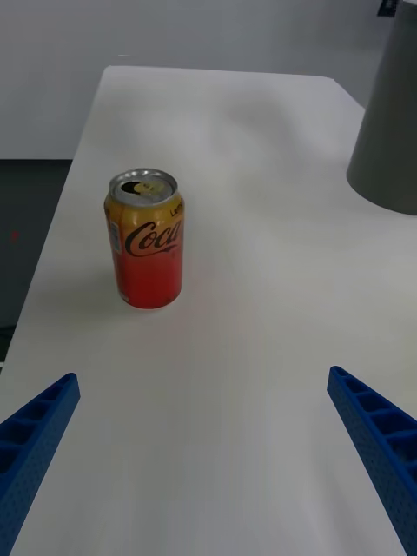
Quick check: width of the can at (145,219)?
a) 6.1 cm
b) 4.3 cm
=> a
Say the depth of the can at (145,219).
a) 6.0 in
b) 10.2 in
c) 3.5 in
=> b
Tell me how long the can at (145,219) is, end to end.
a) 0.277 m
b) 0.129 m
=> b
